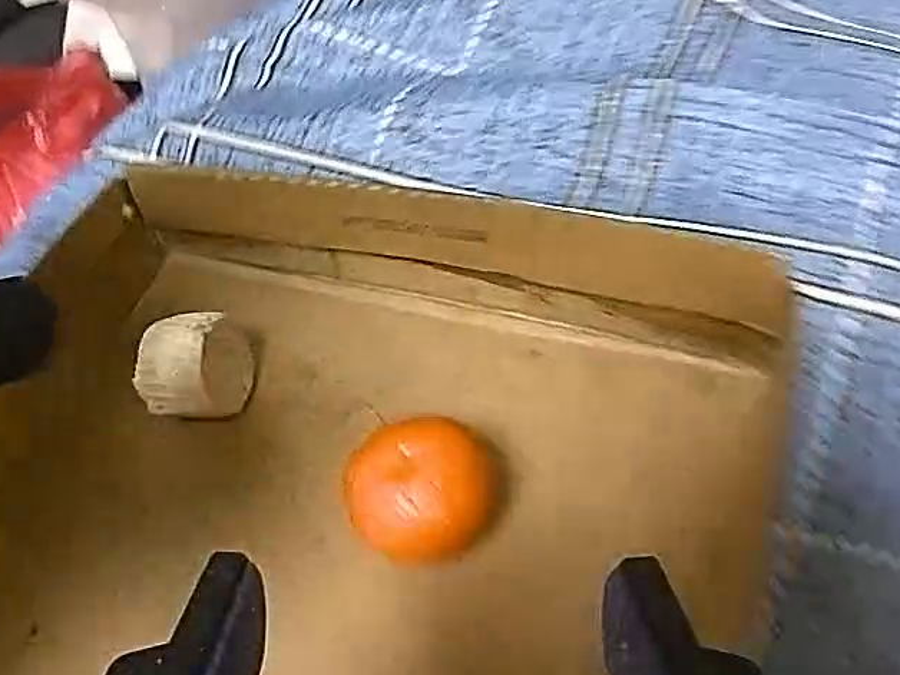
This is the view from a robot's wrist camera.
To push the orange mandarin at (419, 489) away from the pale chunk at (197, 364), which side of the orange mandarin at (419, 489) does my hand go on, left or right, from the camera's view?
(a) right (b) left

b

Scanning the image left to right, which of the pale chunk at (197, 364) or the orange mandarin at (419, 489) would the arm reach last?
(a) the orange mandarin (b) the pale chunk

a

